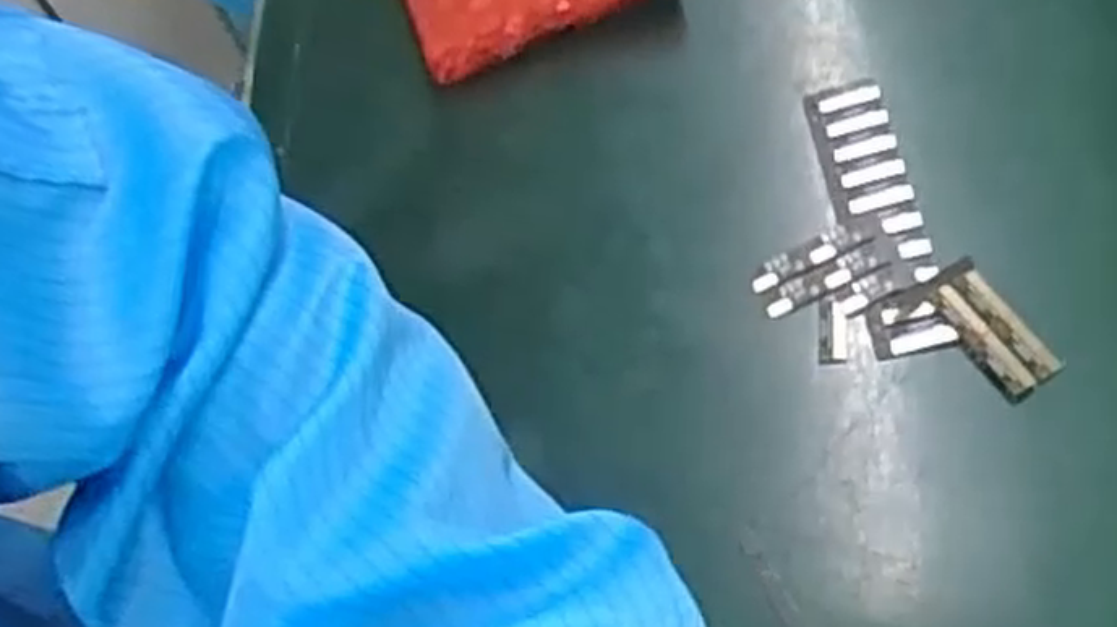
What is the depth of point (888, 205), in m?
0.38
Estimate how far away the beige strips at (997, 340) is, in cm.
36.0
